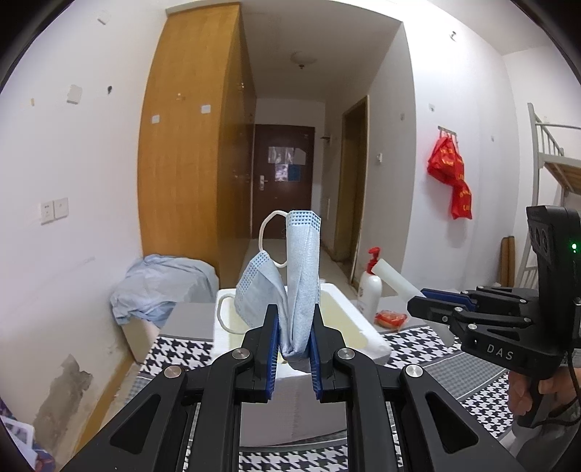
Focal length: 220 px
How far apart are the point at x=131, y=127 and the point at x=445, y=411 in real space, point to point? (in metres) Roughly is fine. 1.64 metres
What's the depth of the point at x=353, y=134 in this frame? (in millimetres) 2500 millimetres
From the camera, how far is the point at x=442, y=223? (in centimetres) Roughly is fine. 138 centimetres
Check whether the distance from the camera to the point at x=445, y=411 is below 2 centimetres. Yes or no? No
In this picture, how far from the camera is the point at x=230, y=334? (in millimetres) 223 millimetres
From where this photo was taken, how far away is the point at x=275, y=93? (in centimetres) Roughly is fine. 304 centimetres
